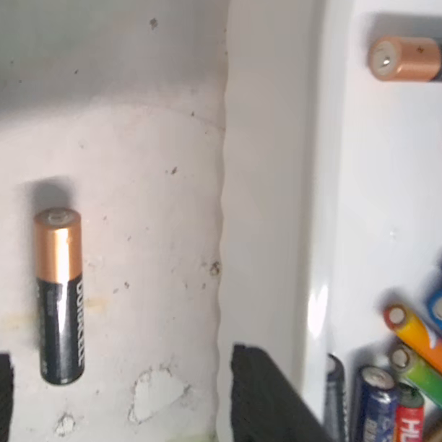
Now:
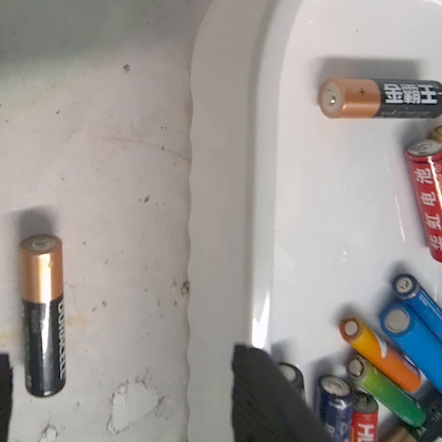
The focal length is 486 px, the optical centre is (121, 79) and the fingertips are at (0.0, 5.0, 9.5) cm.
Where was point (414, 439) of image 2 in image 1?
out of view
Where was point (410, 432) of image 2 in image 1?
out of view
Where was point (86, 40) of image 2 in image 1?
out of view
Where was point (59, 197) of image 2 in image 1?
[78, 167]
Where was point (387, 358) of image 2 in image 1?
[435, 349]
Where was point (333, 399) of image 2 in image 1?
[375, 391]
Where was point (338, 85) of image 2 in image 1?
[393, 44]
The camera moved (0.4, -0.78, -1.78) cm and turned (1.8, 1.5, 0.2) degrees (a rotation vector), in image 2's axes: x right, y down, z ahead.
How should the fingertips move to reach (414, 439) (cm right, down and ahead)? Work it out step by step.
In image 1: out of view, so can't triangulate
Estimated depth ≈ 20.6 cm
Right of the camera ≈ 12.5 cm
Down from the camera ≈ 14.3 cm
Offset = (right, down, depth) - fingertips = (12.5, 14.3, 20.6) - (0.0, 5.0, 9.5) = (12.5, 9.3, 11.1) cm
Would the fingertips close on that exact spot? no
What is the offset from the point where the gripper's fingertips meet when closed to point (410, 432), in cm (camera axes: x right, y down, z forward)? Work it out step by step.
In image 1: out of view, so can't triangulate
Estimated depth ≈ 20.7 cm
Right of the camera ≈ 12.4 cm
Down from the camera ≈ 14.0 cm
Offset = (right, down, depth) - fingertips = (12.4, 14.0, 20.7) - (0.0, 5.0, 9.5) = (12.4, 9.0, 11.2) cm
Would the fingertips close on that exact spot? no
